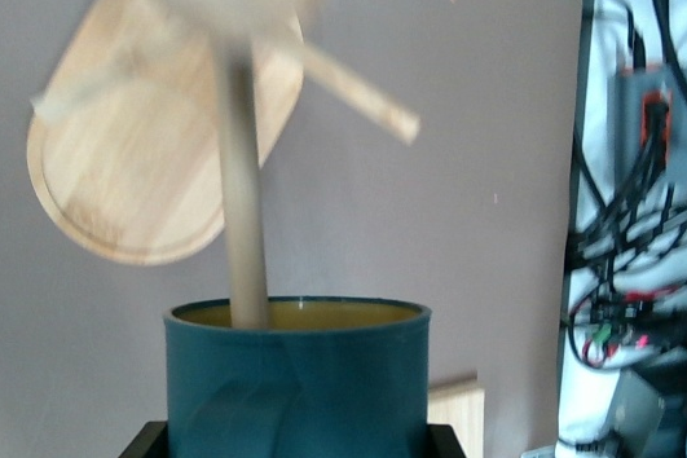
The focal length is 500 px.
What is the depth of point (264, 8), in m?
0.063
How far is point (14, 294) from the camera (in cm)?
36.5
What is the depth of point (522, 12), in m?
0.351
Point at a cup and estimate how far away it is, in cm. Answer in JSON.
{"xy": [298, 418], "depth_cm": 11.3}
